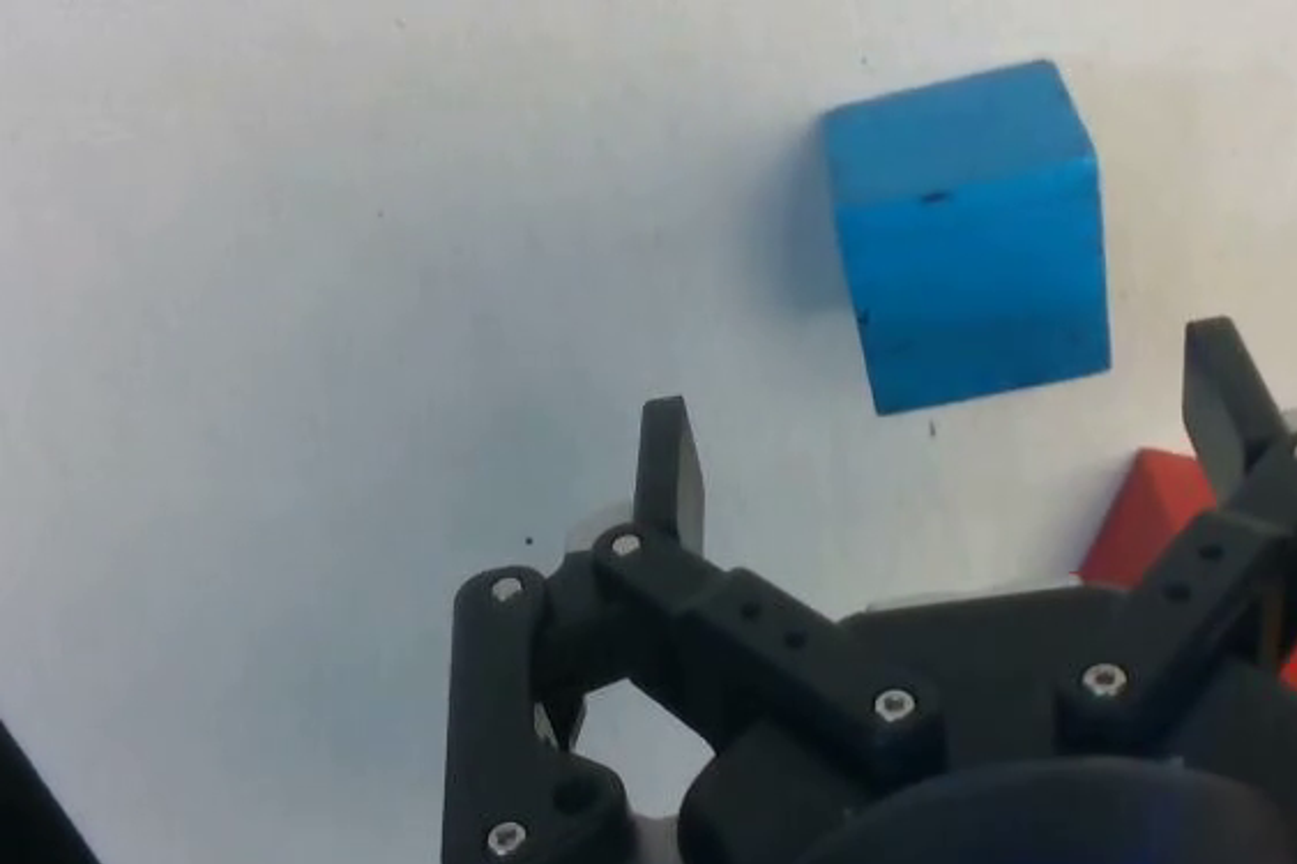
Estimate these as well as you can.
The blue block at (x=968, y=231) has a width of 2.0 in.
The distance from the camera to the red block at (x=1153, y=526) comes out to 13.7 in.
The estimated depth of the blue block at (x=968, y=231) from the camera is 10.7 in.
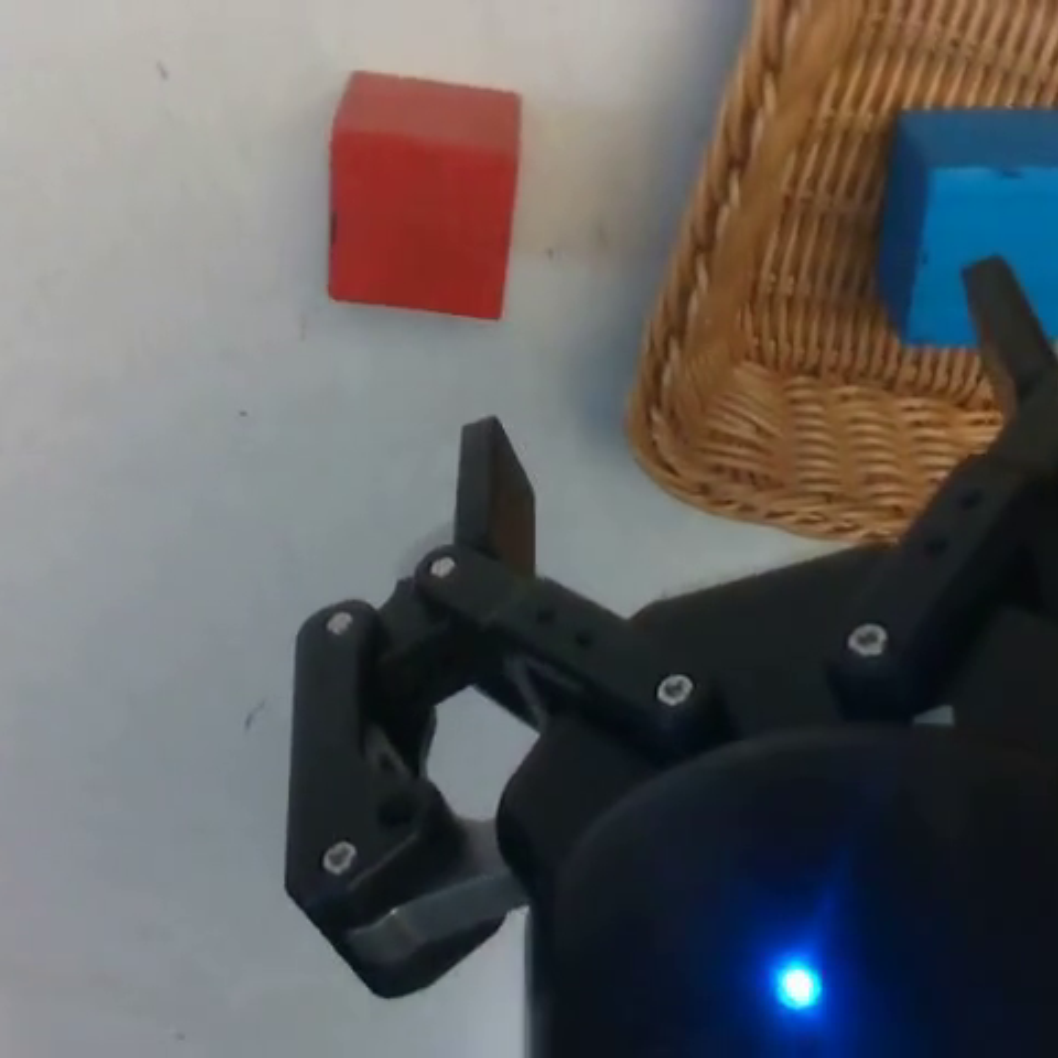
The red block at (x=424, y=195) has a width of 1.9 in.
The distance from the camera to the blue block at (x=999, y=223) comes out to 13.4 in.
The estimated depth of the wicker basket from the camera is 15.8 in.
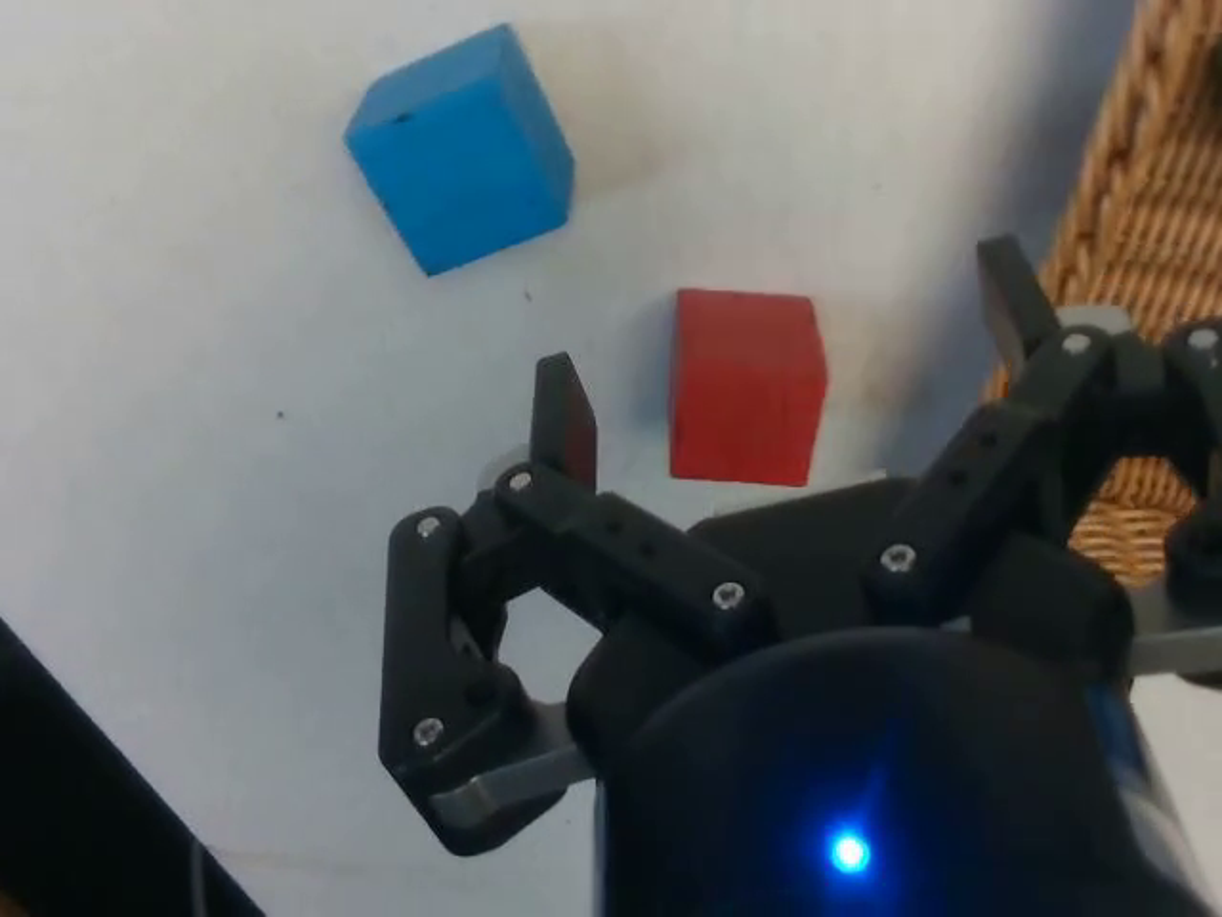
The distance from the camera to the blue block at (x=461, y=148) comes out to 13.1 in.
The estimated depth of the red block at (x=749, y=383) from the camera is 14.9 in.
